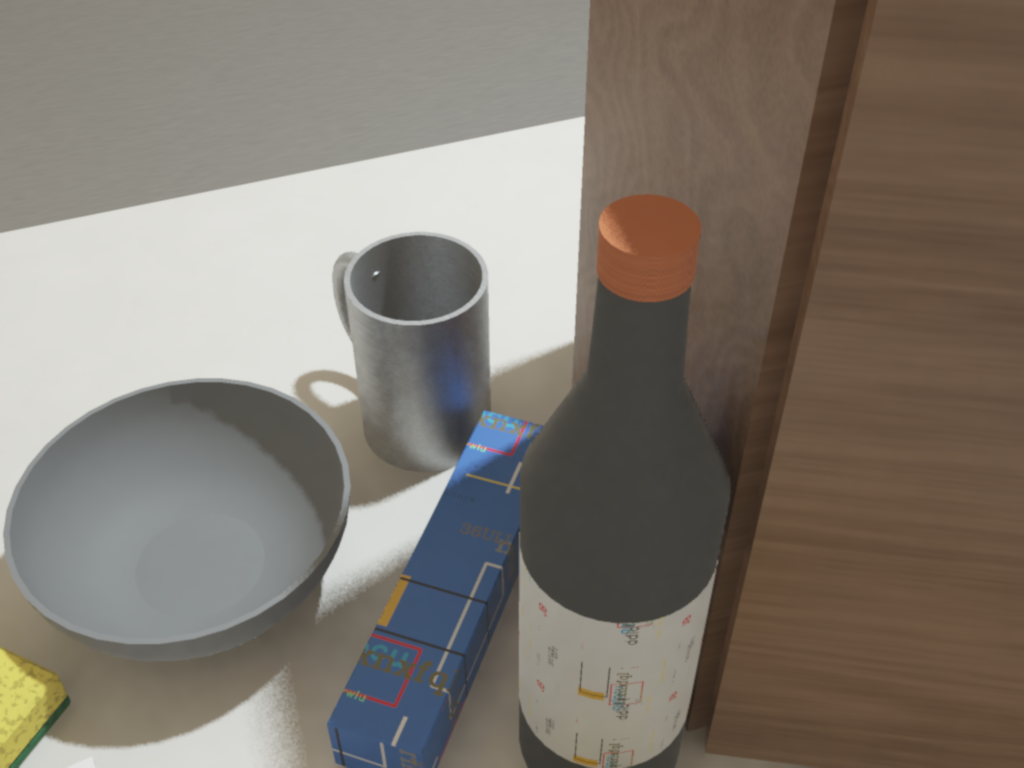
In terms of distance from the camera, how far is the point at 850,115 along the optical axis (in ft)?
1.04

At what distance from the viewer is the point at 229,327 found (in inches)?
30.23

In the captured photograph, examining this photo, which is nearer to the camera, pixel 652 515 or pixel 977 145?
pixel 977 145

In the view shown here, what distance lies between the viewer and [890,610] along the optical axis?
0.46 m

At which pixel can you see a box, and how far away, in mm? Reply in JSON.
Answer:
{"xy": [439, 611], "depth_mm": 572}

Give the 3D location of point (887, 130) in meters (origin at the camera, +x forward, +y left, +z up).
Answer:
(0.316, -0.098, 0.066)

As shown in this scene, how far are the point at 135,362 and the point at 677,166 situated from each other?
432 millimetres

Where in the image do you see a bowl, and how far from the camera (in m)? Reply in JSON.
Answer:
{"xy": [179, 518], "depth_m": 0.654}

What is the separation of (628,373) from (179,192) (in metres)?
2.18

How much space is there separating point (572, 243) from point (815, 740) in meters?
0.40

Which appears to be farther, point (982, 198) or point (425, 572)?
point (425, 572)

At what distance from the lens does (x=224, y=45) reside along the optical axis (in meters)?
2.81

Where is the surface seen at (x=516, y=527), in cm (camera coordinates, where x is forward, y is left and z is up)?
(60.7, -0.2, -7.2)

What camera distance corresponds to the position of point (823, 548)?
1.448 feet

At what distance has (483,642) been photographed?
58.8 cm

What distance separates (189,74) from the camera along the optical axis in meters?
2.72

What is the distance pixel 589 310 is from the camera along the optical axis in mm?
584

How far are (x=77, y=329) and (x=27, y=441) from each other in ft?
0.31

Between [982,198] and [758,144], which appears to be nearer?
[982,198]
